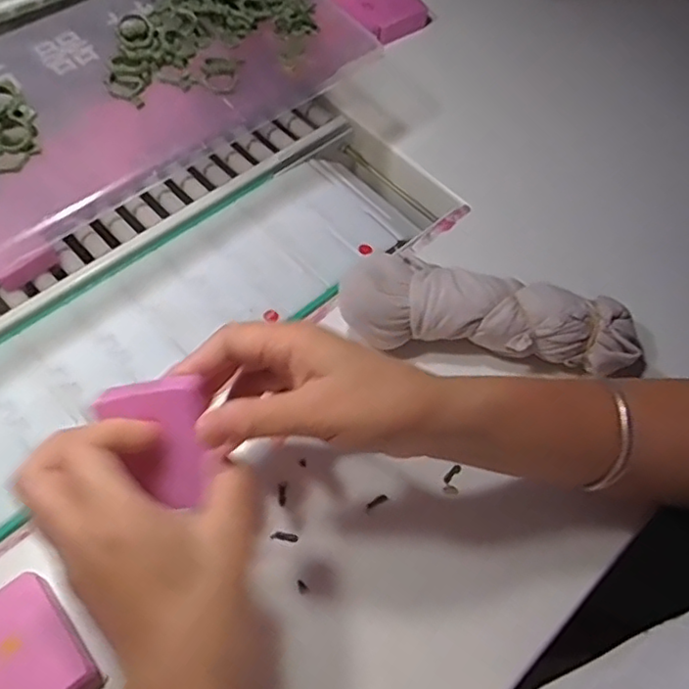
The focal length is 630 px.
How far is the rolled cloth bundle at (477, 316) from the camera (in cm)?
44.8
